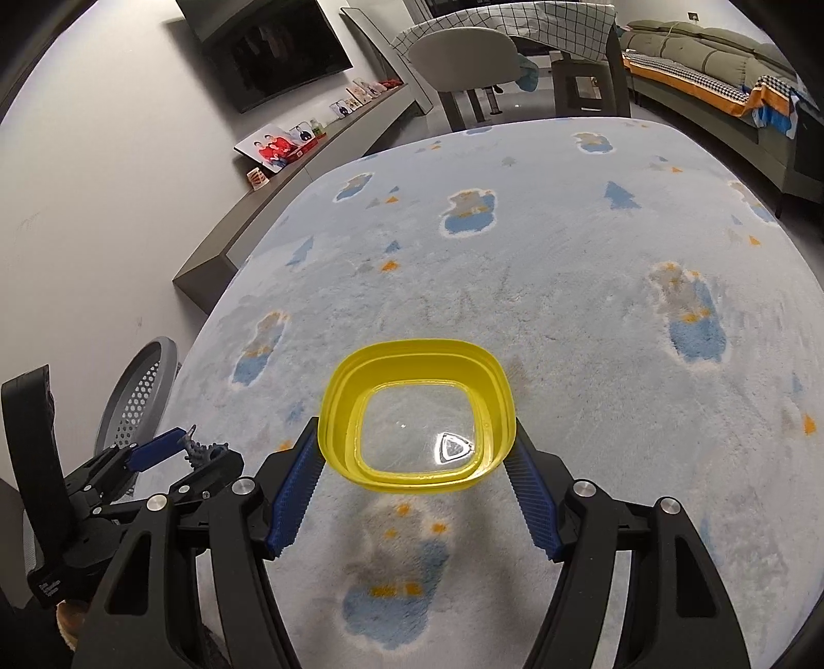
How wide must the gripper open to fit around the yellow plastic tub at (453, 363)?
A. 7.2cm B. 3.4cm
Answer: A. 7.2cm
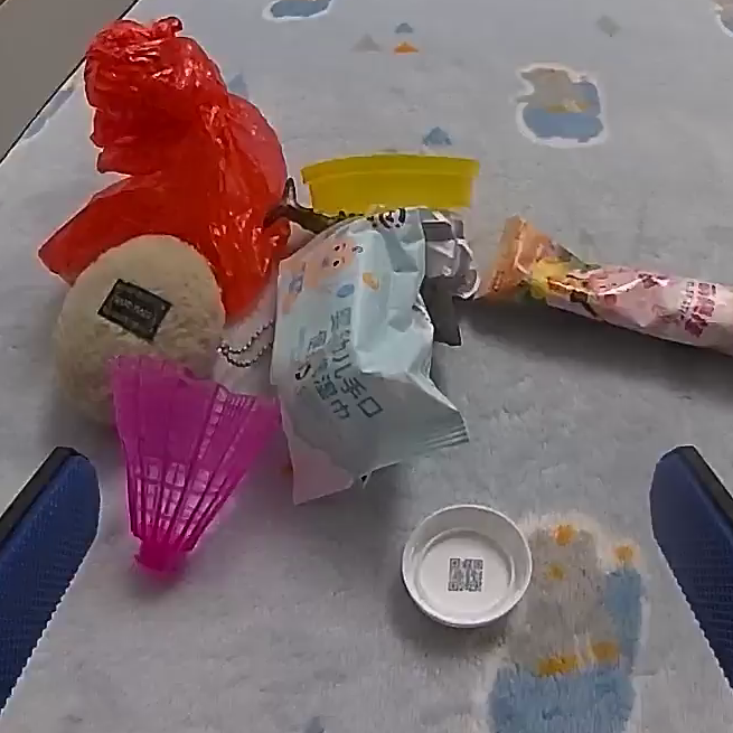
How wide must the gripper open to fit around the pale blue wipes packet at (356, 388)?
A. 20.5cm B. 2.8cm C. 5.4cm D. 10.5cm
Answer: C. 5.4cm
